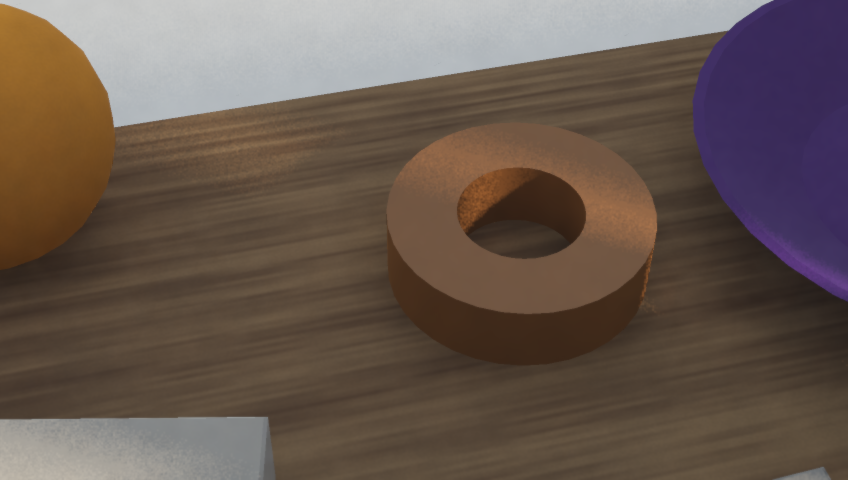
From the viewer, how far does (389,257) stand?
34.1 centimetres

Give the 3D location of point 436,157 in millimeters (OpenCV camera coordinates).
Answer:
(3, -21, 352)

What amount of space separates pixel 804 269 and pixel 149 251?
0.16m

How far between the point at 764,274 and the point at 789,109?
0.188 feet

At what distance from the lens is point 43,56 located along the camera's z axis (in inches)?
12.61

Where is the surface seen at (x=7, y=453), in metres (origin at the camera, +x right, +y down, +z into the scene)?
(-0.086, 0.044, 0.282)

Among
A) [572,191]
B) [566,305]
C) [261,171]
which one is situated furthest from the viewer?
[261,171]

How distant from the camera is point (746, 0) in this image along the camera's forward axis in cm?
164.8

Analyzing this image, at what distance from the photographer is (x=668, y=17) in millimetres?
1624

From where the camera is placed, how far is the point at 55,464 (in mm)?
280

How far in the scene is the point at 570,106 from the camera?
39.6 centimetres

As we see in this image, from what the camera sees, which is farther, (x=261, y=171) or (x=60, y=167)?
(x=261, y=171)

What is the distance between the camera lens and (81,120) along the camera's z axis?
0.32 m

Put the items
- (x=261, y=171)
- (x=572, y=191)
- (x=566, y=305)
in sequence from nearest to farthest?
1. (x=566, y=305)
2. (x=572, y=191)
3. (x=261, y=171)

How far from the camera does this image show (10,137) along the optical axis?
309 mm

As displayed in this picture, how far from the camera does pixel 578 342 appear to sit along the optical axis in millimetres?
327

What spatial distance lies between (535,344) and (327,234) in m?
0.07

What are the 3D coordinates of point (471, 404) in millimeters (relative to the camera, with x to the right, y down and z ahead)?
(11, 39, 321)

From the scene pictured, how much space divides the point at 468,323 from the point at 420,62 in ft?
4.13

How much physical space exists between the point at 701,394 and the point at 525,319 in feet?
0.15

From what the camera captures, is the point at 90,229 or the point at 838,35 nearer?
the point at 90,229

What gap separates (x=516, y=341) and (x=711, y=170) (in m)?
0.07
